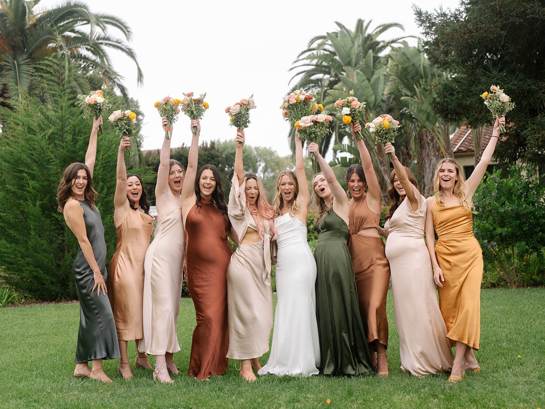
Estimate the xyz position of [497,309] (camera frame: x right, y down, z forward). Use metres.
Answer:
(4.37, 2.03, 10.42)

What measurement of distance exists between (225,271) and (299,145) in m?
1.76

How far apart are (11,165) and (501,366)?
1201cm

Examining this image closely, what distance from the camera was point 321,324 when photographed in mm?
6222

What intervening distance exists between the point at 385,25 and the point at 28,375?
2773 centimetres

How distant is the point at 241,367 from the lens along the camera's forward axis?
20.6 feet

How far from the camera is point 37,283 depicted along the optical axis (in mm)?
13597

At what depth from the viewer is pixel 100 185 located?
13.5 m

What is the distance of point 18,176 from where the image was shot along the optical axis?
531 inches

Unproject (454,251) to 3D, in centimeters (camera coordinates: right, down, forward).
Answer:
(208, 54, 614)

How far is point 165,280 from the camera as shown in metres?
6.32

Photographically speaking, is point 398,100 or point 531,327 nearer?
point 531,327

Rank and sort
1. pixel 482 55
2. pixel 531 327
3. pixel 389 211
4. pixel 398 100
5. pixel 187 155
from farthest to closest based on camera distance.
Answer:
pixel 187 155, pixel 398 100, pixel 482 55, pixel 531 327, pixel 389 211

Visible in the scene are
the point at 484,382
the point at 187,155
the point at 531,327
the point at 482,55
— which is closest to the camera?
the point at 484,382

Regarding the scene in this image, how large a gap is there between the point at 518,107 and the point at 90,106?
34.5ft

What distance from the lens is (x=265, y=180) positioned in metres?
53.8

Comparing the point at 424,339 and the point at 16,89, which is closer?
the point at 424,339

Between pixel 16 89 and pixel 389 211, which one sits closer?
pixel 389 211

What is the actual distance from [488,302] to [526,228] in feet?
8.45

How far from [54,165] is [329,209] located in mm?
9207

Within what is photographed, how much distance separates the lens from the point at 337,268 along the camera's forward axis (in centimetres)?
626

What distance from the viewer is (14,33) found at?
69.0 ft

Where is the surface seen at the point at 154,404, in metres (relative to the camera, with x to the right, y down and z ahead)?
(-1.13, 1.90, 5.06)
